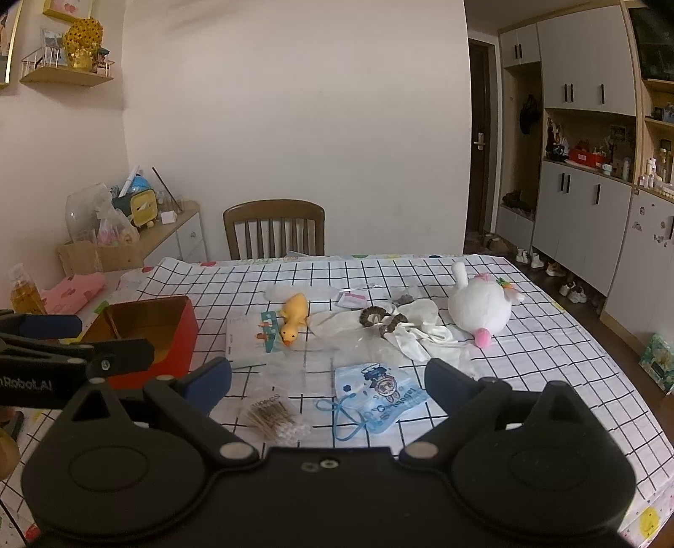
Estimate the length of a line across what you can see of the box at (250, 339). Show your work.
Real size: about 7.9 cm
Edges: (226, 343), (278, 336)
Size in pixels = sqrt((278 - 226)^2 + (343 - 336)^2) = 52 px
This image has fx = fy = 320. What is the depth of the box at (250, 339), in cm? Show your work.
Distance from the camera = focal length * real size / size in pixels = 320 * 7.9 / 52 = 48.6 cm
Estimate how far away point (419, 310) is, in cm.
50.6
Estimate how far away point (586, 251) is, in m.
1.74
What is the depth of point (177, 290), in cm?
64.8
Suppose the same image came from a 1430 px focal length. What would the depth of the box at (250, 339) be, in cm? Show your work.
Distance from the camera = focal length * real size / size in pixels = 1430 * 7.9 / 52 = 217.2 cm
